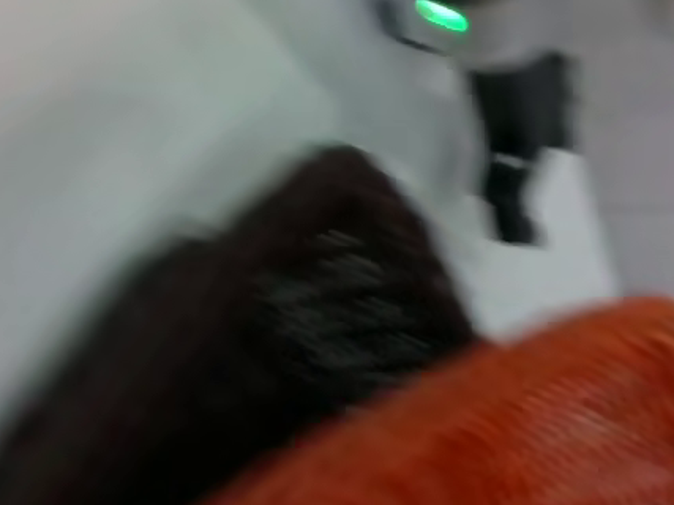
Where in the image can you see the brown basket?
[210,365]

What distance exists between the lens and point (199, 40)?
0.36 meters

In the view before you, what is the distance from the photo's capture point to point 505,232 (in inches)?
16.87

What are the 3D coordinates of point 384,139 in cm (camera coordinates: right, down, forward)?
(2.2, -5.2, 44.3)

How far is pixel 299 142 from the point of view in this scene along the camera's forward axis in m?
0.40

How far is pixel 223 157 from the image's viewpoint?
367 millimetres

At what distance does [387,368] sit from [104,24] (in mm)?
159

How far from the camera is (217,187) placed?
365mm

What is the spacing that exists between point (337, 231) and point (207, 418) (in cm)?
8.9

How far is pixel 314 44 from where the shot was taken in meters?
0.41

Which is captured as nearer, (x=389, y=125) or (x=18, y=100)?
(x=18, y=100)

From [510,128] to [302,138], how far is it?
86 mm

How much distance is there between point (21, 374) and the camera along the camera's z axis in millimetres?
304

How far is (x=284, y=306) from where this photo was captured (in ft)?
1.15

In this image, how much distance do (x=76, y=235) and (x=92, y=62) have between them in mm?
59

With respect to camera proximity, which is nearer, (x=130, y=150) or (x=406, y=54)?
(x=130, y=150)

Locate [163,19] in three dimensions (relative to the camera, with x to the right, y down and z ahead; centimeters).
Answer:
(-6.2, -8.3, 34.5)
